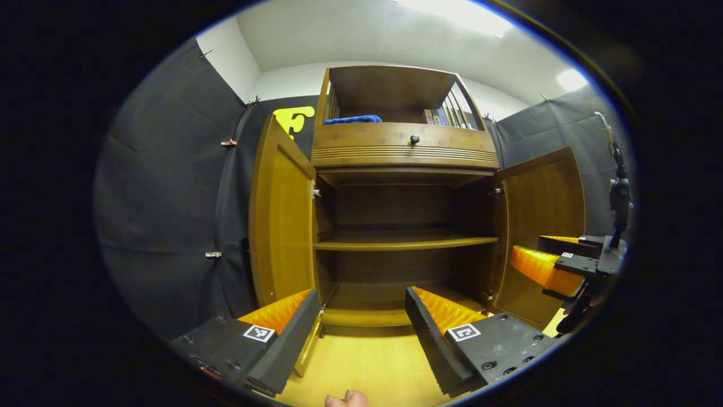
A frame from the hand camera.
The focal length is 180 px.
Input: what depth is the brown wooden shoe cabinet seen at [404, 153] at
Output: 47.8 cm
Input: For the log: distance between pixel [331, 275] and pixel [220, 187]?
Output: 82.7 cm
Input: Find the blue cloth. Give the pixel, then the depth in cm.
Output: [353, 119], 54.4 cm
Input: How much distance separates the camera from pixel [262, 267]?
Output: 18.5 cm
